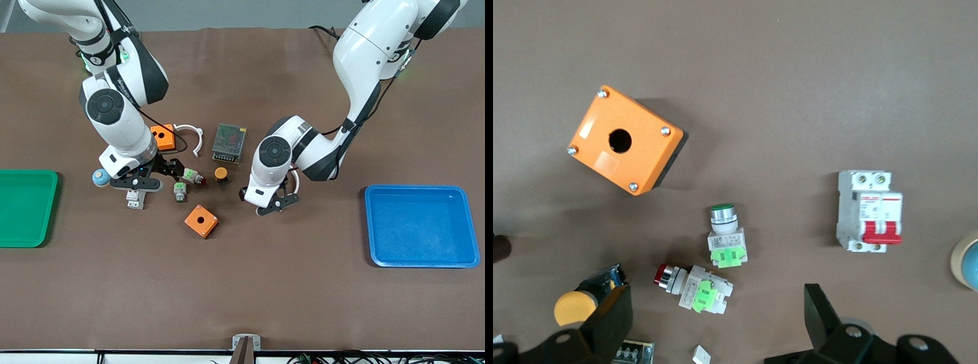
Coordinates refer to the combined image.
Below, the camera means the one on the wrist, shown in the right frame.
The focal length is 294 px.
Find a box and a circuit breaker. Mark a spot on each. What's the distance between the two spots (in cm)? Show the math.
Box: pixel (624, 138), depth ≈ 27.5 cm
Circuit breaker: pixel (868, 211), depth ≈ 25.5 cm
Difference in the image plane ≈ 23.1 cm
Depth difference = 27.5 - 25.5 = 2.0 cm
Straight-line distance = √(difference in the image plane² + depth difference²) = √(23.1² + 2.0²) = 23.2 cm
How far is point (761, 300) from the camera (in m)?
0.336
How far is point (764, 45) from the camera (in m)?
0.307
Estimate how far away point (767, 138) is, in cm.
31.7
